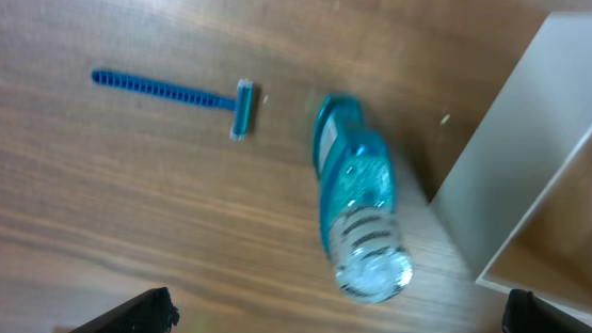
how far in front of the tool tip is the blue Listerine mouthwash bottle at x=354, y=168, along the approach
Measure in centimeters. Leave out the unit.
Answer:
8.0
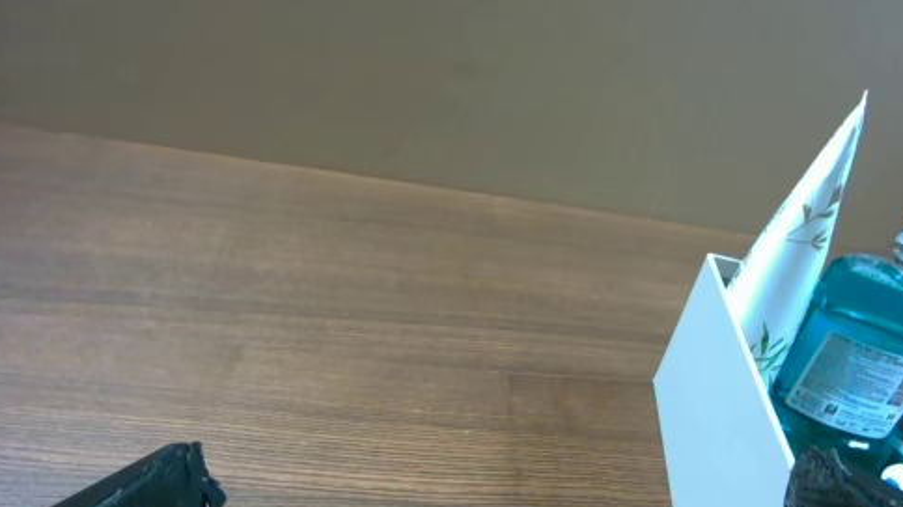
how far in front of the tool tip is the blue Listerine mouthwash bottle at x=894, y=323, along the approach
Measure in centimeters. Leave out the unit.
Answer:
19.2
